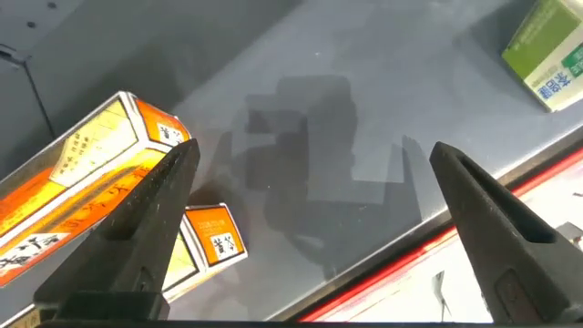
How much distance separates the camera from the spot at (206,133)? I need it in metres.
~0.199 metres

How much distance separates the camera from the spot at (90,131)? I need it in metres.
~0.164 metres

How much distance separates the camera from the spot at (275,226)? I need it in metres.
~0.176 metres

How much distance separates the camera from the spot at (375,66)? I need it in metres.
~0.173 metres

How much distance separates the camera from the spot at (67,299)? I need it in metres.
~0.062 metres

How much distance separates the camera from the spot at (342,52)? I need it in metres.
~0.180 metres

